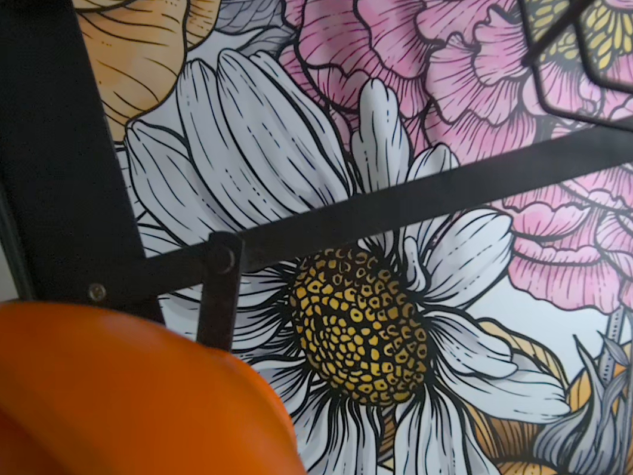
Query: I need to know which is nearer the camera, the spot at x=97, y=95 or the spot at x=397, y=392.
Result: Going with the spot at x=97, y=95.
